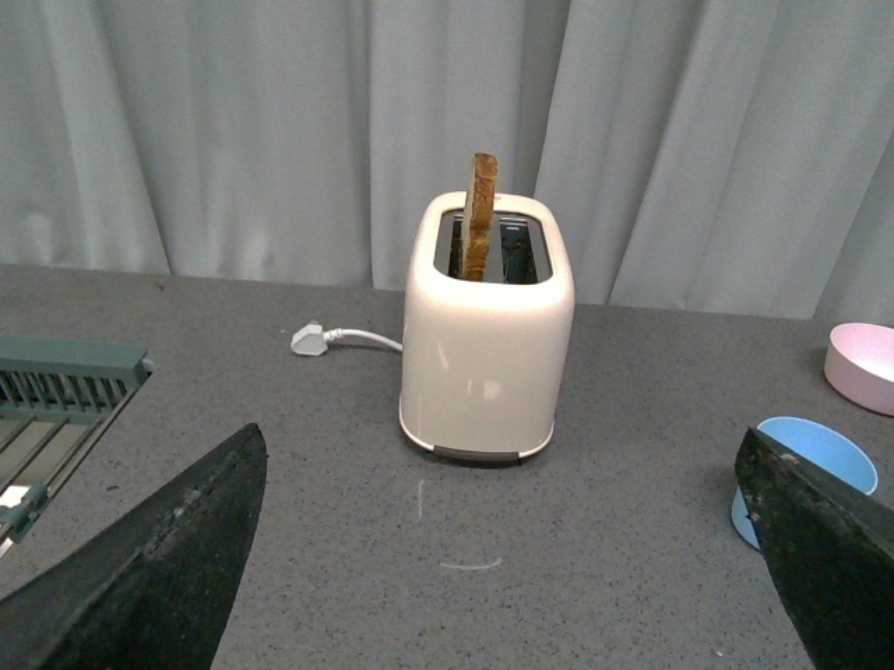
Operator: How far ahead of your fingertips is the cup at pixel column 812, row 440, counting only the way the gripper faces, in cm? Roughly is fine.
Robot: 25
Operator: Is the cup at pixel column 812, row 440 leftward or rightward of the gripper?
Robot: right
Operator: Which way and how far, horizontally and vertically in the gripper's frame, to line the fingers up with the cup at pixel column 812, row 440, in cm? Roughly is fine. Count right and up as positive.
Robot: (27, -21)
